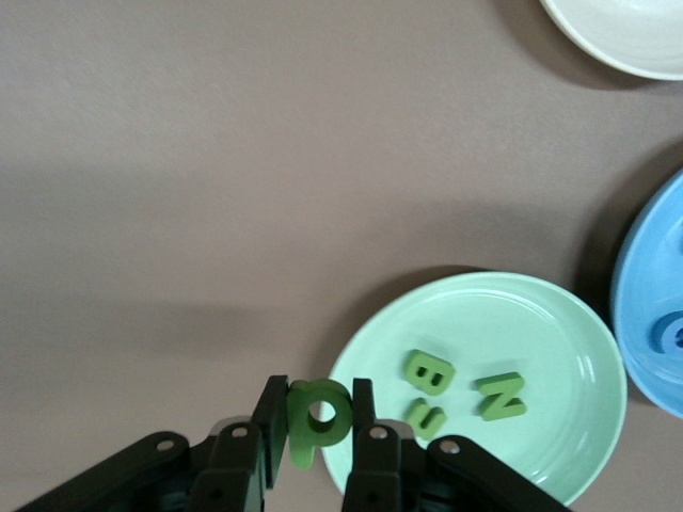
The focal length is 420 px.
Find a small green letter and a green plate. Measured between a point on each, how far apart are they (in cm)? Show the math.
Small green letter: at (430, 373), depth ≈ 26.7 cm
Green plate: at (487, 322), depth ≈ 26.9 cm
Gap across the image ≈ 5.0 cm
Depth gap = 26.9 - 26.7 = 0.2 cm
Straight-line distance = √(gap across the image² + depth gap²) = √(5.0² + 0.2²) = 5.0 cm
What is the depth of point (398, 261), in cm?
26.1
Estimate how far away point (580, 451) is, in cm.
28.2
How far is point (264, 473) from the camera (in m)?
0.12
